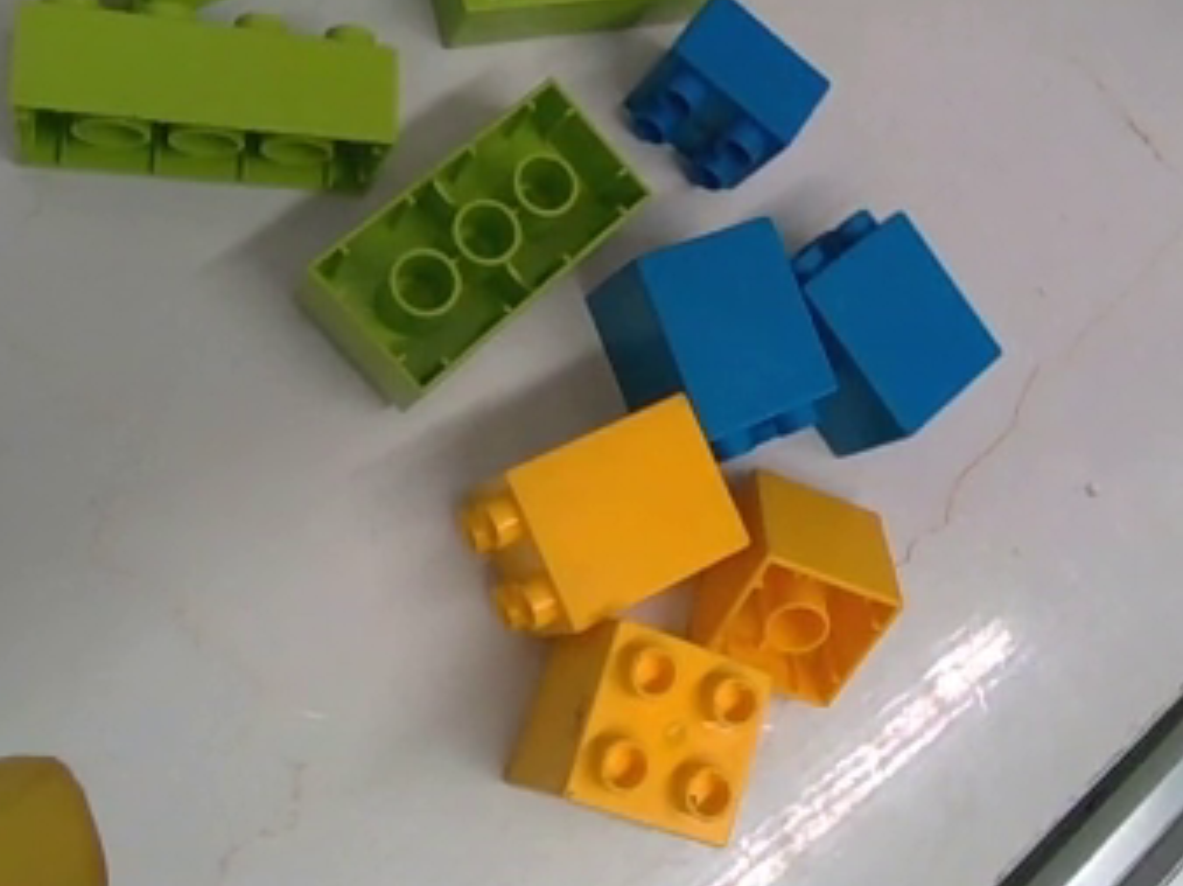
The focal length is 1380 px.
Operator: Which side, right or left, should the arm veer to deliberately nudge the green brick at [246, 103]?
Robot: left
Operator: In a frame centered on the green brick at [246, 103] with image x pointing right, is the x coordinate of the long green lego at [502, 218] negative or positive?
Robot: positive
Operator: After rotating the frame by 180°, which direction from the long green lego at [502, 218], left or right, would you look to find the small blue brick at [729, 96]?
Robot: left
